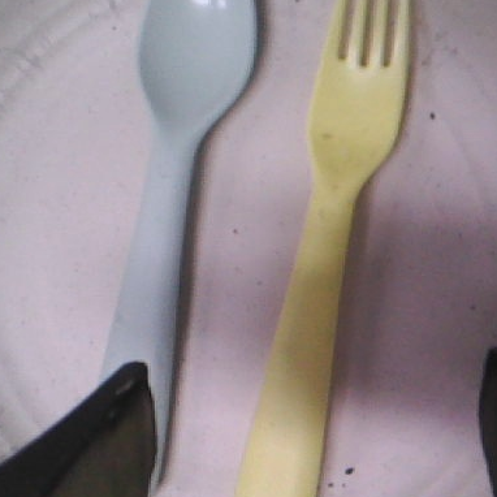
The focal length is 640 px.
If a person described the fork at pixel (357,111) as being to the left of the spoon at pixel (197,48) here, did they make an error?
yes
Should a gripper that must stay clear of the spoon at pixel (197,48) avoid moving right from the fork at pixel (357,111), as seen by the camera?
no
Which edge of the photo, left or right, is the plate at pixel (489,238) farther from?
left
